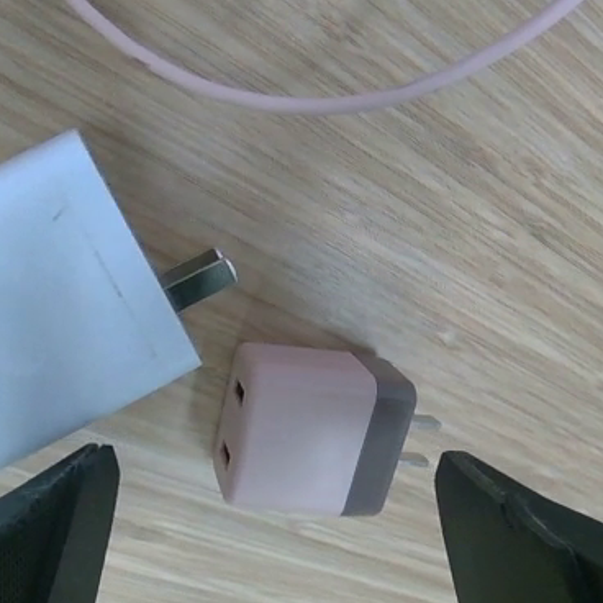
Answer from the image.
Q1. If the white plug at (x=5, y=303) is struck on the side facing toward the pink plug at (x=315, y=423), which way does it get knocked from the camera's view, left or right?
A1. Left.

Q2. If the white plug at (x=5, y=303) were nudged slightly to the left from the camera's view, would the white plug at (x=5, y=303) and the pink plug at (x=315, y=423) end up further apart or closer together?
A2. Further apart.

